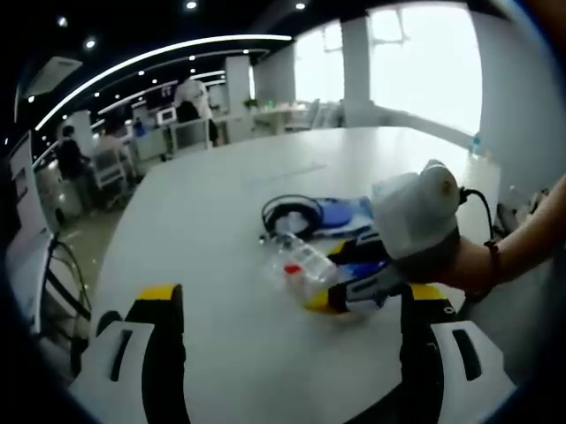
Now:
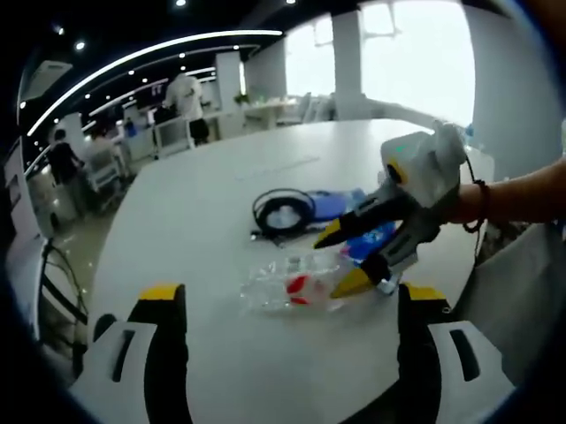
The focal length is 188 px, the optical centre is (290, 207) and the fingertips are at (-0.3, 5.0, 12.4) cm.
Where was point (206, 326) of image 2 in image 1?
[209, 327]
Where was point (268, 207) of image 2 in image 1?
[277, 212]
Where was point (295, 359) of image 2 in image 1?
[300, 363]
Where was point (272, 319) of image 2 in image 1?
[278, 323]
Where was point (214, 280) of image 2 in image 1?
[221, 282]
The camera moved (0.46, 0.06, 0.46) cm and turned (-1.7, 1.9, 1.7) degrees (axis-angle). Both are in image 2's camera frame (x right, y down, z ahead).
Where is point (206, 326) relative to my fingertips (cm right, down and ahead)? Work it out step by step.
Match in image 1: (209, 327)
Lens distortion: too large to triangulate
Depth by eye ≈ 19.2 cm
Right of the camera ≈ -11.0 cm
Down from the camera ≈ 15.7 cm
Offset = (right, down, depth) − fingertips = (-11.0, 15.7, 19.2) − (-0.3, 5.0, 12.4) = (-10.7, 10.7, 6.8) cm
Is that point where the fingertips would close? no
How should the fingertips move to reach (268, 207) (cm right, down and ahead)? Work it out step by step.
Match in image 1: (277, 212)
Lens distortion: small
Without the rotation = (277, 212) rotated by (1.7, -1.9, -1.7) degrees = (271, 207)
Disparity in x = 271 − 268 = 3 px, too small to triangulate
Depth by eye ≈ 37.2 cm
Right of the camera = (x − centre x) × depth / focal length = (268 − 290) × 37.2 / 188 = -4.4 cm
Down from the camera = (y − centre y) × depth / focal length = (207 − 207) × 37.2 / 188 = 0.0 cm
Offset = (right, down, depth) − fingertips = (-4.4, 0.0, 37.2) − (-0.3, 5.0, 12.4) = (-4.1, -5.0, 24.8) cm
Is that point where the fingertips would close? no
